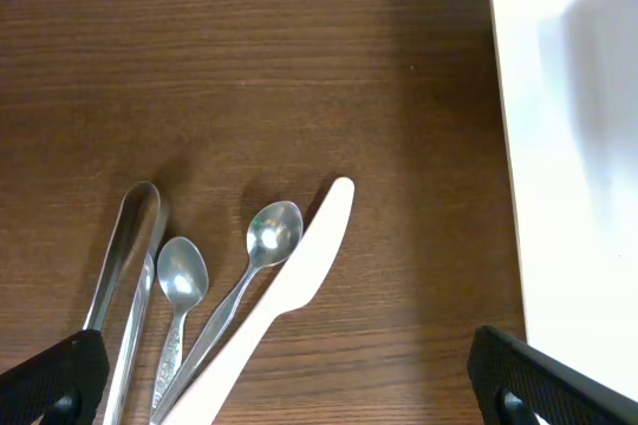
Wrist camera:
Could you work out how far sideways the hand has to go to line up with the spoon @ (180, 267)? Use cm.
5.5 cm left
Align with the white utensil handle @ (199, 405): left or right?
left
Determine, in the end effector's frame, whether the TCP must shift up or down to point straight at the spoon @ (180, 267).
down
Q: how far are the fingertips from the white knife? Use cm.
11.3 cm
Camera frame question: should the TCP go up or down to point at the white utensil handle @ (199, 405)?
down
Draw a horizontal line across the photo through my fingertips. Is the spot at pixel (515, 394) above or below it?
below
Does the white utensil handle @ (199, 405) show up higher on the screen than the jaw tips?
no
